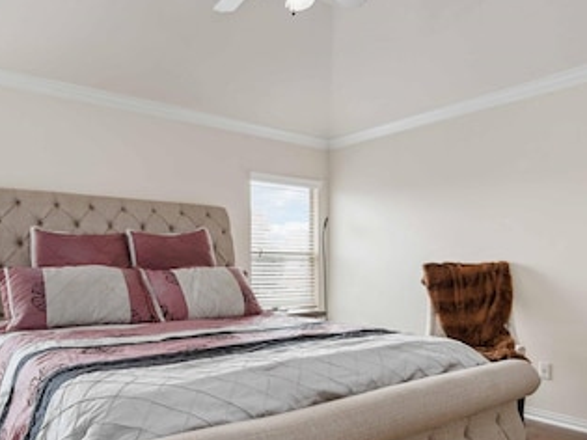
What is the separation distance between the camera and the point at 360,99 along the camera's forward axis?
4525mm

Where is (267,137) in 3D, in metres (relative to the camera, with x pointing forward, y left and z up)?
(4.66, 0.28, 0.75)

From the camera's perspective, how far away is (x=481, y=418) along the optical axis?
2073mm

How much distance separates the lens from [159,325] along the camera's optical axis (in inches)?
102

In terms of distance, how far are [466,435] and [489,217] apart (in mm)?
2295

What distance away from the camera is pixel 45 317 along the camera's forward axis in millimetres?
2429

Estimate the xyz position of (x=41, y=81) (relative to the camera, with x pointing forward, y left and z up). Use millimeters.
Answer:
(3285, 1748, 950)

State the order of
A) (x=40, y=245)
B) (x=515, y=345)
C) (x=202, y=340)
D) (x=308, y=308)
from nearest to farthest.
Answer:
(x=202, y=340), (x=40, y=245), (x=515, y=345), (x=308, y=308)

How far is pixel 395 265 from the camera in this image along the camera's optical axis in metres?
4.49

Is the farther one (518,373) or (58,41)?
(58,41)

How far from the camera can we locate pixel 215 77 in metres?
3.91

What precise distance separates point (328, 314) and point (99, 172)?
2.64m

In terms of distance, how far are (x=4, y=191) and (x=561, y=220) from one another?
3.70 m

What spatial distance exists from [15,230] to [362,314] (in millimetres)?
3102

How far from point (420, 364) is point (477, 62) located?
2619 mm

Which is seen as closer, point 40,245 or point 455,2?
point 40,245

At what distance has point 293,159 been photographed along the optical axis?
4.86 m

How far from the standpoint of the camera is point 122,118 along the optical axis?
146 inches

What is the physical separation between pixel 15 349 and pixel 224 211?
2328mm

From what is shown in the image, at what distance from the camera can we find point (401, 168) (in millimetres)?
4545

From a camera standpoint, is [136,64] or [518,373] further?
[136,64]

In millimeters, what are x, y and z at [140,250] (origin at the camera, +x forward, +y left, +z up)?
(3150, 1029, -211)

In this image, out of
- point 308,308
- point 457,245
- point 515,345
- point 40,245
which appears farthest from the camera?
point 308,308
